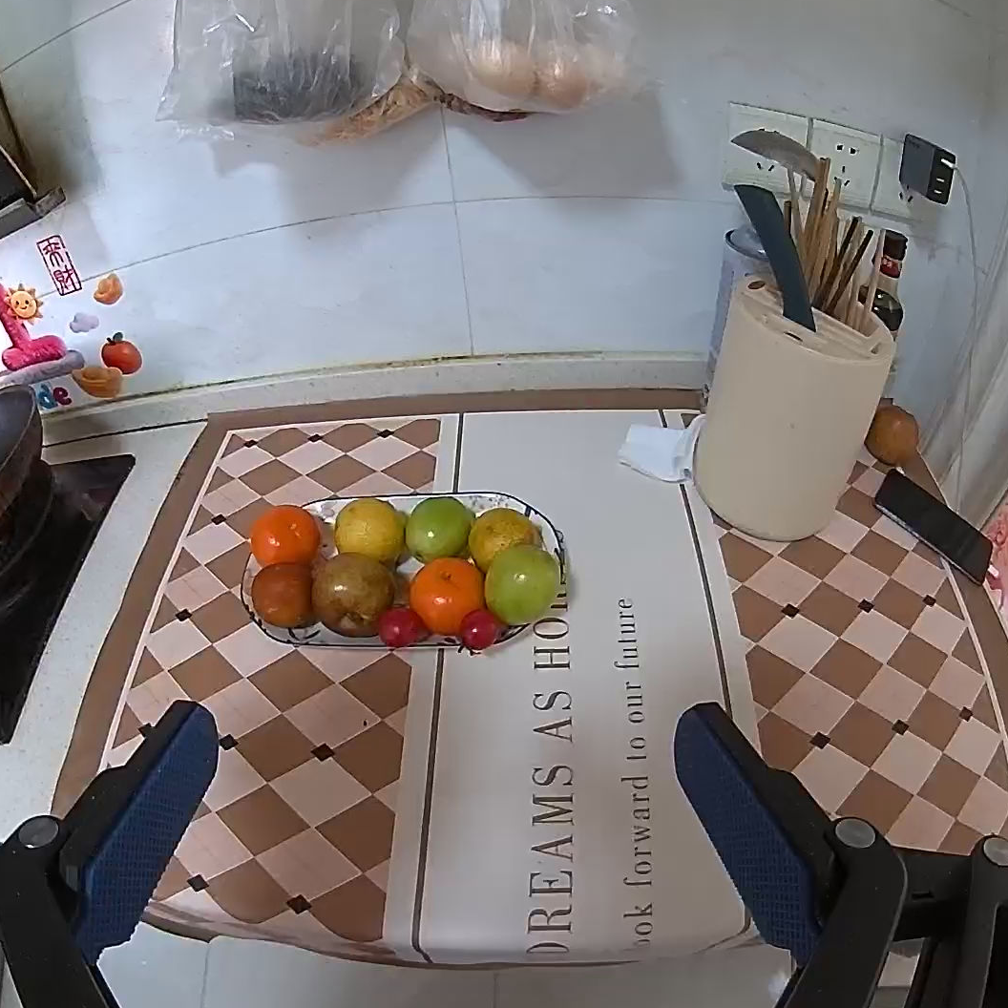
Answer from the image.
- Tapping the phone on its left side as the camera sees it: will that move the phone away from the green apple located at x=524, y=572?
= yes
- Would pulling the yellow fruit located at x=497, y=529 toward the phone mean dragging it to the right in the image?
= yes
